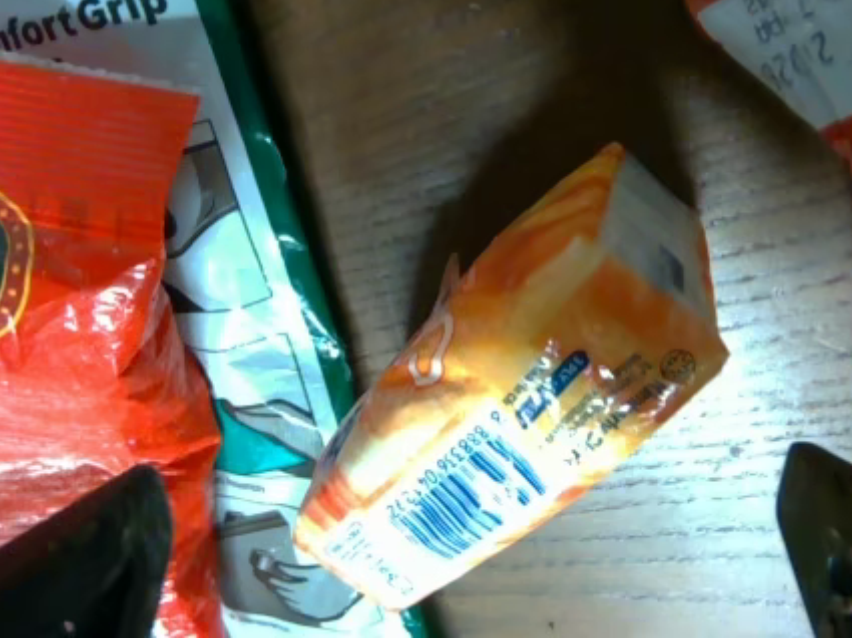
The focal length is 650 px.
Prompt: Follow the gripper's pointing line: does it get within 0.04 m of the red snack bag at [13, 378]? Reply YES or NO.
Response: NO

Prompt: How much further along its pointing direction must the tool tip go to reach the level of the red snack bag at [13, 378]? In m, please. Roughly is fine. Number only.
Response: 0.02

